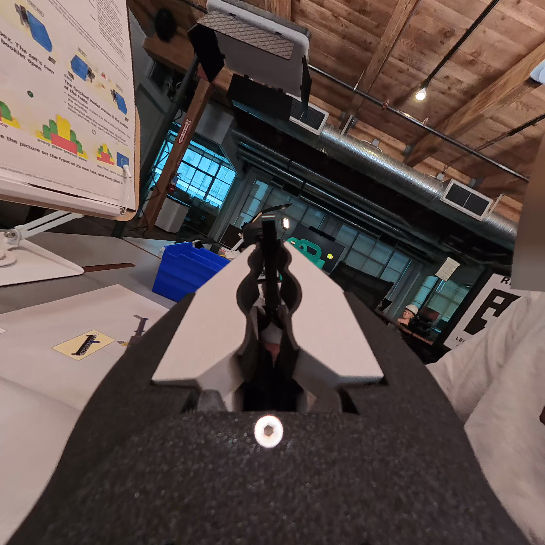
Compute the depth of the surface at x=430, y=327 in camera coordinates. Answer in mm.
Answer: It's 3179 mm away.
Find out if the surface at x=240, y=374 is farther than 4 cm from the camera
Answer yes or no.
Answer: Yes.
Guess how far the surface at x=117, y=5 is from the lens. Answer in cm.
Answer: About 39.0 cm from the camera.
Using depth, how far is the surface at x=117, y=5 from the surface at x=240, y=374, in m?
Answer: About 0.635 m apart.
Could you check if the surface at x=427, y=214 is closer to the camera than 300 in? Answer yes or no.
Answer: Yes.
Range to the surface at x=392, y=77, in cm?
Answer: Approximately 283.4 cm.
